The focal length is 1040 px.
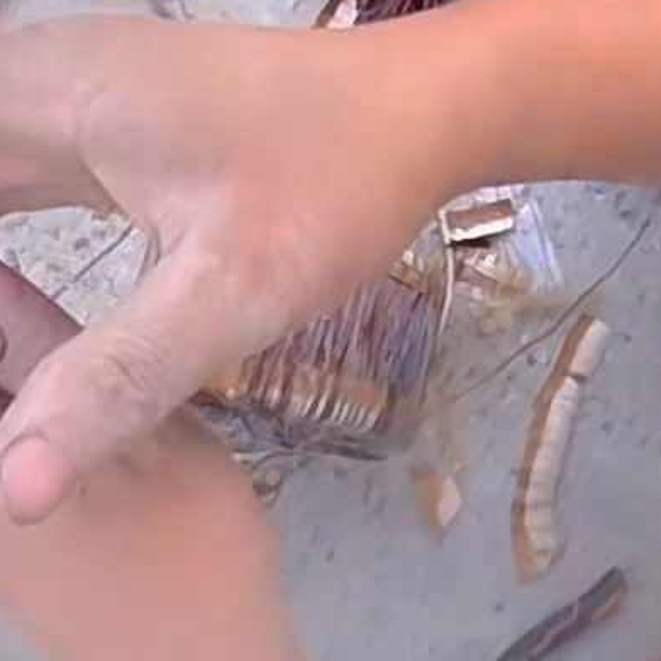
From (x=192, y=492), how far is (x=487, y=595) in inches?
16.30

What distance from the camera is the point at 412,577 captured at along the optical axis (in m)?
0.62

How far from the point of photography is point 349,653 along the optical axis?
0.60 meters

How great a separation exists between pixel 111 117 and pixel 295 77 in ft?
0.13

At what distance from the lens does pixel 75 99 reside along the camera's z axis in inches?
7.44

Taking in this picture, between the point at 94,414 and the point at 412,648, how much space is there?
46.4 cm

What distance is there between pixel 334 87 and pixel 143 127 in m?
0.04

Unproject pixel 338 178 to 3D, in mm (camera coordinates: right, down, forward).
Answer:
(2, -30, 202)

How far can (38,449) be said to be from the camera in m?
0.18

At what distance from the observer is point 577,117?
227 mm

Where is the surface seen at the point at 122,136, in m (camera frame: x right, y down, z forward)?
(-0.038, -0.036, 0.193)

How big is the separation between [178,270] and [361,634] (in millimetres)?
452

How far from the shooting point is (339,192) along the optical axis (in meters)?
0.20

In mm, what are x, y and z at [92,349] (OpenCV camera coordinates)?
(-42, 3, 188)

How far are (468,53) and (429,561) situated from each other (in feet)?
1.47

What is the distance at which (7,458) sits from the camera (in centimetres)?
18.2

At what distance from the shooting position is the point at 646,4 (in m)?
0.23

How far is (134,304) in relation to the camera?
19.3 cm
